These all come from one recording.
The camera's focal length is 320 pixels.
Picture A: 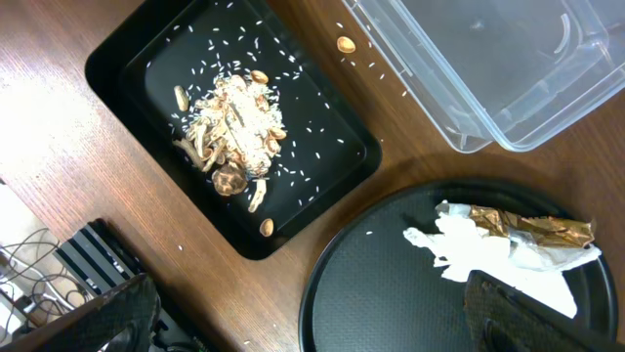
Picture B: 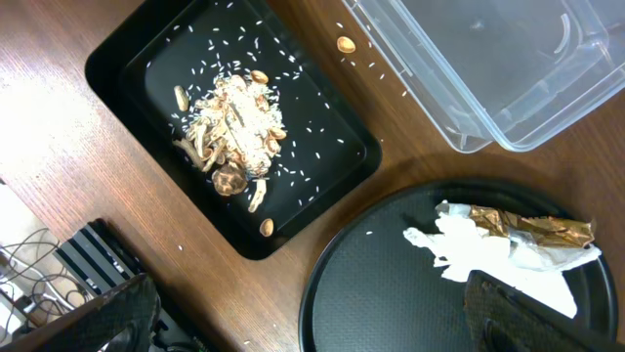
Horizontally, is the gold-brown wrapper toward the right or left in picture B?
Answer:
Right.
